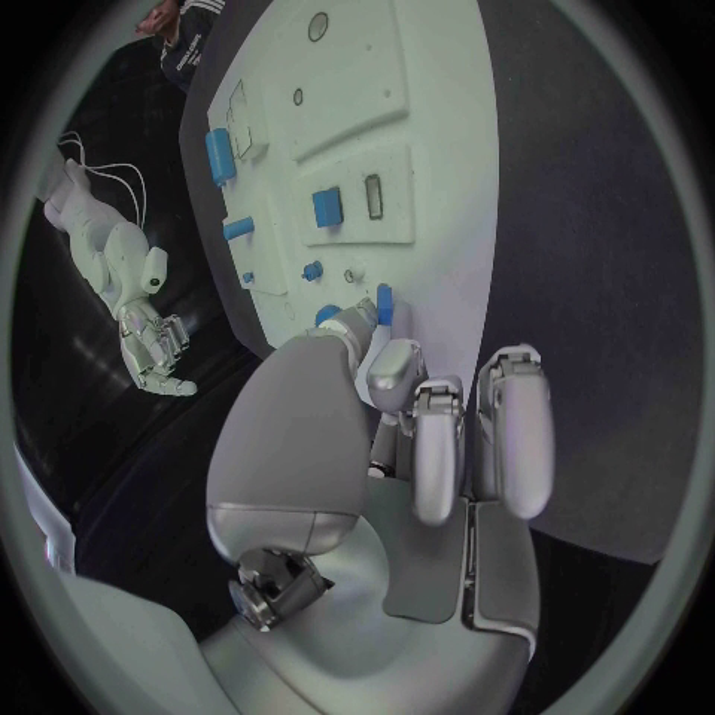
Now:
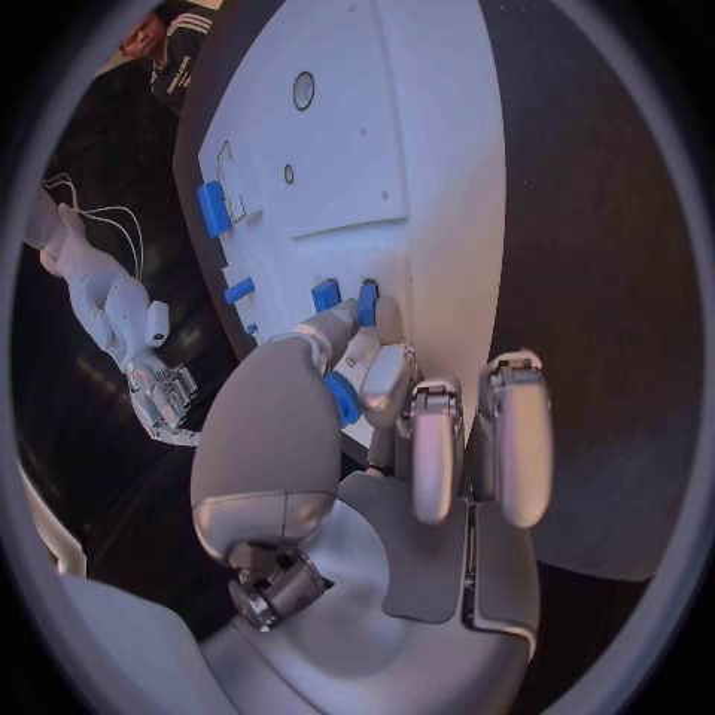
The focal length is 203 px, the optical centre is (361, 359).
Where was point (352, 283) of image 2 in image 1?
[353, 187]
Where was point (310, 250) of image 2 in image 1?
[313, 168]
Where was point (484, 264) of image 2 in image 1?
[483, 148]
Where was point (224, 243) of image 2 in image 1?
[225, 193]
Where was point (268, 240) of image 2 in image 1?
[272, 172]
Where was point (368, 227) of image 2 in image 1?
[371, 130]
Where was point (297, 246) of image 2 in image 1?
[300, 168]
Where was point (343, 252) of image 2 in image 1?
[346, 157]
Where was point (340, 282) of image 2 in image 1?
[342, 188]
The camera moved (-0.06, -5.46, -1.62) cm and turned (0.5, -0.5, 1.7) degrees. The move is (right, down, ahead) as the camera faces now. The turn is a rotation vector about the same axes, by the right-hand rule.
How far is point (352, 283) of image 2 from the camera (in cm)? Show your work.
Match in image 1: (353, 187)
Lens distortion: too large to triangulate
Depth by eye ~ 14.3 cm
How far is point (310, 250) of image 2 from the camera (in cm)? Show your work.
Match in image 1: (313, 168)
Lens distortion: too large to triangulate
Depth by eye ~ 15.9 cm
